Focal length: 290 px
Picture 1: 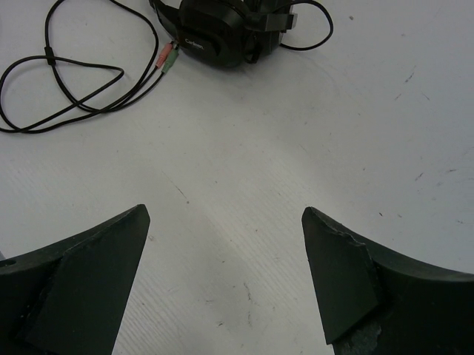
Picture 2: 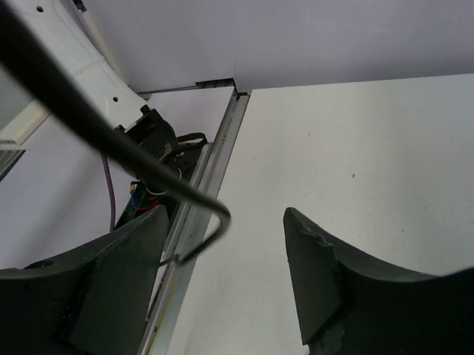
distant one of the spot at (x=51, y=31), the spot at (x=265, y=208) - The spot at (x=265, y=208).
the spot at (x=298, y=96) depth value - 59 cm.
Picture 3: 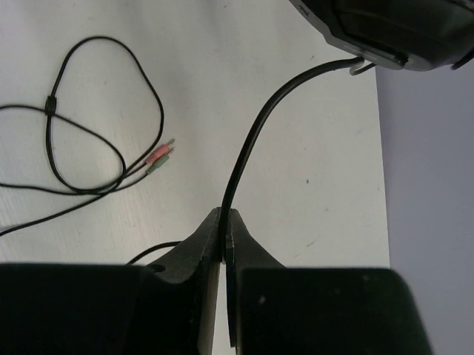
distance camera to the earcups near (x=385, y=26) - 15 cm.
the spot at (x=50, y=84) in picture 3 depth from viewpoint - 29 cm.
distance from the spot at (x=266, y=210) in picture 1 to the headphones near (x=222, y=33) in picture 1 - 18 cm.
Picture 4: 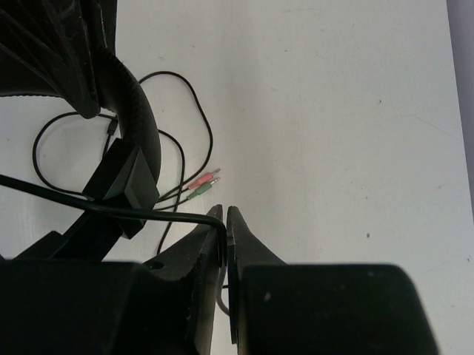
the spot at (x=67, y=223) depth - 32 cm.
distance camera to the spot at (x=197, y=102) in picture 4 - 36 cm.
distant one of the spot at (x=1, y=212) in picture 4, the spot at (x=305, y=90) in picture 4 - The spot at (x=305, y=90) in picture 4.
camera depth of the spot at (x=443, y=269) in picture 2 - 32 cm.
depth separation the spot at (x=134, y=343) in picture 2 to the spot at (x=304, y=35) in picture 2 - 46 cm.
